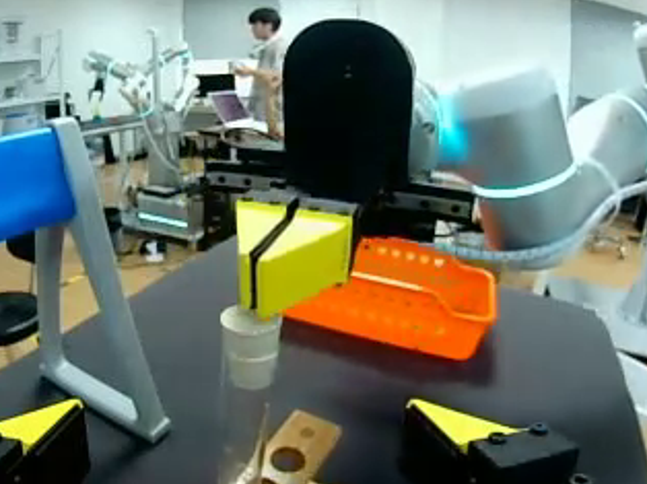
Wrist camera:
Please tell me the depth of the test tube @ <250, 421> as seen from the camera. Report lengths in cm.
About 15.4 centimeters.
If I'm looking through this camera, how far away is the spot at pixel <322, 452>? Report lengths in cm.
About 25.5 centimeters.
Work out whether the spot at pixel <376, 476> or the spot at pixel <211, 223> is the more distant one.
the spot at pixel <211, 223>
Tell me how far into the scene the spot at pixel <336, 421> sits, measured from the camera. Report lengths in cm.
The depth is 39.6 centimeters.
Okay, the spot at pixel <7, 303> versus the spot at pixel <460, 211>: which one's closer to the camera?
the spot at pixel <460, 211>
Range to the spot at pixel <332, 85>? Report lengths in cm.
Approximately 20.9 centimeters.
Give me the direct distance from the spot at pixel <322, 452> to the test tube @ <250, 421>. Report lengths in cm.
I'd say 12.3 centimeters.
